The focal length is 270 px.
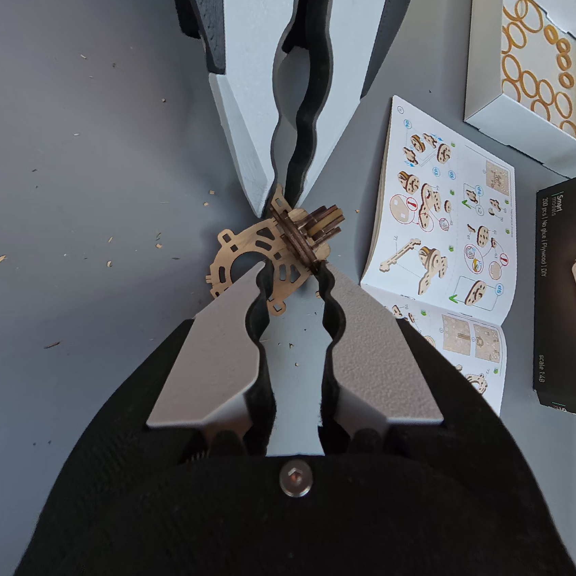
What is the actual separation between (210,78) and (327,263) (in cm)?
8.7

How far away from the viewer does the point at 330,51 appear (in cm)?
10.9

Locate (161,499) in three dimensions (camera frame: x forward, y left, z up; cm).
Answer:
(4.9, 2.2, -3.7)

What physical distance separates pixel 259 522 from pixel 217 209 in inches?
5.76

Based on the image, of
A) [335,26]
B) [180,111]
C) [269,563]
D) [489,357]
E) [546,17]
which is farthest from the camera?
[546,17]

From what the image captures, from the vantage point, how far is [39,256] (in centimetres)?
13.3

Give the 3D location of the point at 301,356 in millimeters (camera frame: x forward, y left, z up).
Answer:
(168, -9, -42)

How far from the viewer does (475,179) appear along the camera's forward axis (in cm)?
22.6

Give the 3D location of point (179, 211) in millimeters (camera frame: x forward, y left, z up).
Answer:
(153, 59, 42)

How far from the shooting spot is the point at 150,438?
62 millimetres

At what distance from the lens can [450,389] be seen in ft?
0.225

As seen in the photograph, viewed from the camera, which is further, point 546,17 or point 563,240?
point 546,17

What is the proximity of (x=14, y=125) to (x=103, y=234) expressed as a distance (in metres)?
0.061

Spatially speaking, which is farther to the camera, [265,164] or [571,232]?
[571,232]

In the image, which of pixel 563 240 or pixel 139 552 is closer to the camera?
pixel 139 552

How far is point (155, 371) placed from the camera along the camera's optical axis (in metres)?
0.078

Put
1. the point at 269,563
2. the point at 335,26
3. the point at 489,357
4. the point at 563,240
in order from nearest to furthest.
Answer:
the point at 269,563 → the point at 335,26 → the point at 489,357 → the point at 563,240

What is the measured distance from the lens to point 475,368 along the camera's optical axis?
203 mm

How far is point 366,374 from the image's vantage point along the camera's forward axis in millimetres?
73

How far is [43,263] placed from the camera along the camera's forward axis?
0.133 m

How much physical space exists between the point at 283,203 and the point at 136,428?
0.390 feet

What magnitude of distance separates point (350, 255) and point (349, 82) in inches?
3.81

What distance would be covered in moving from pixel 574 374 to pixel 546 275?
0.281ft
